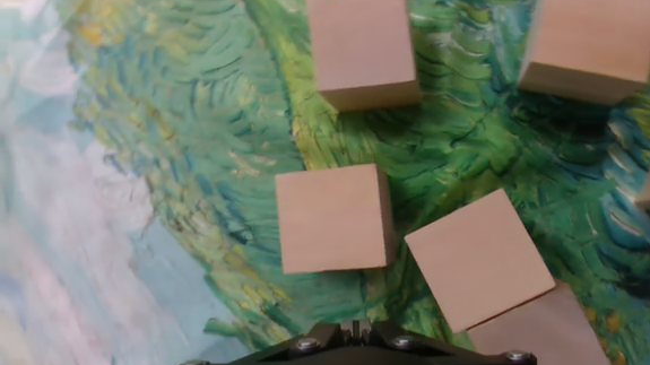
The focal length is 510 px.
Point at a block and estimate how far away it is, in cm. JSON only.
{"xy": [486, 272], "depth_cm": 27.4}
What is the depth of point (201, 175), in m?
0.363
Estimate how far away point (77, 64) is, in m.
0.385
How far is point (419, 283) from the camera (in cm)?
33.3
